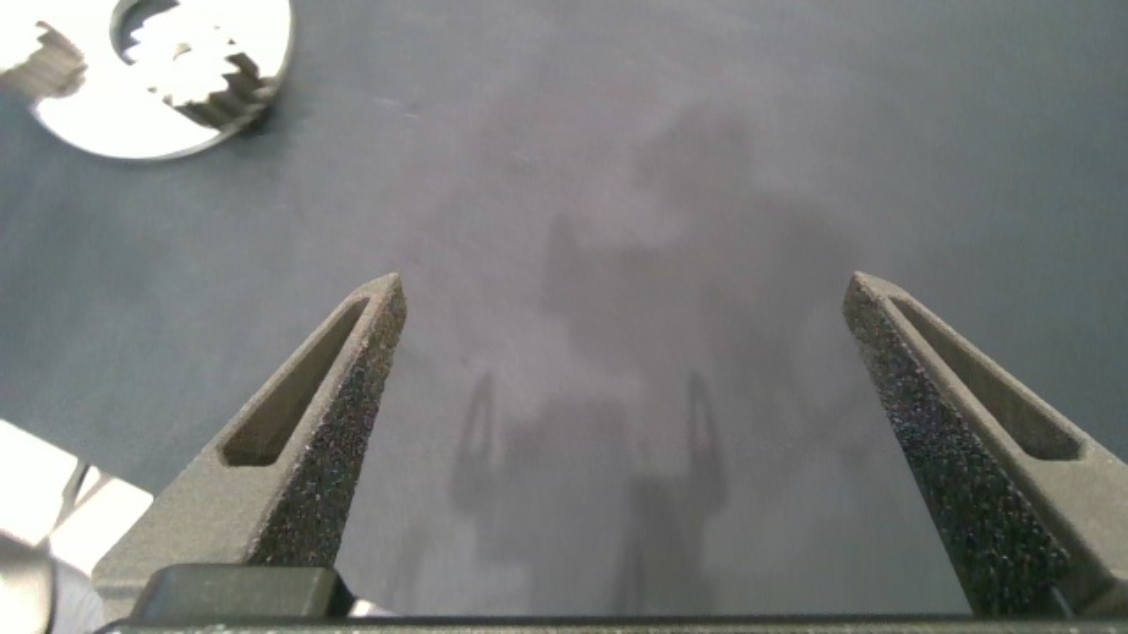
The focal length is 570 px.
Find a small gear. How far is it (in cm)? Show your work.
Position in the image: (194, 67)
Endpoints: (166, 103), (230, 38)
Apparent size = sqrt((230 - 166)^2 + (103 - 38)^2) = 91 px
Real size ≈ 4.3 cm
Depth = focal length * real size / apparent size = 570 * 4.3 / 91 = 26.9 cm
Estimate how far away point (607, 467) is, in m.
0.281
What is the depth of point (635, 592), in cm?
27.4
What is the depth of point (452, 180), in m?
0.299
